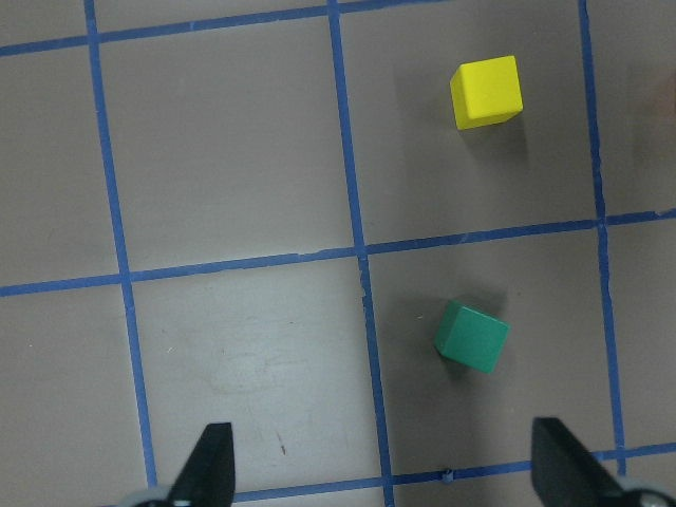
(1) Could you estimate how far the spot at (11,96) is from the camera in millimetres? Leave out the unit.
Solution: 483
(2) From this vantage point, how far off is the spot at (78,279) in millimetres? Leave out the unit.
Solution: 492
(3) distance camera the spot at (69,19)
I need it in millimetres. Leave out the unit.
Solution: 479
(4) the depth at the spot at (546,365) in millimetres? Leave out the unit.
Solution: 495
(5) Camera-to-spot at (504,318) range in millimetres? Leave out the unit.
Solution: 493
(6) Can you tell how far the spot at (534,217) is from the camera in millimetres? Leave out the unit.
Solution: 488
